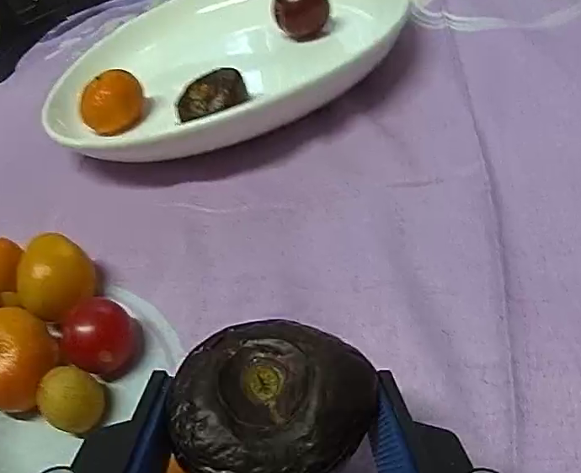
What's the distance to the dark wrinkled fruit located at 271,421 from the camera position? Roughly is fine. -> 0.10 meters
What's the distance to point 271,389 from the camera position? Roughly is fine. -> 0.10 meters
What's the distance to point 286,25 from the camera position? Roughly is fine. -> 0.33 meters
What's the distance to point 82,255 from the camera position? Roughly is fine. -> 0.22 meters
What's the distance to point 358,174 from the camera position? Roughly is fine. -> 0.23 meters
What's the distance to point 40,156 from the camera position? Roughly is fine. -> 0.34 meters
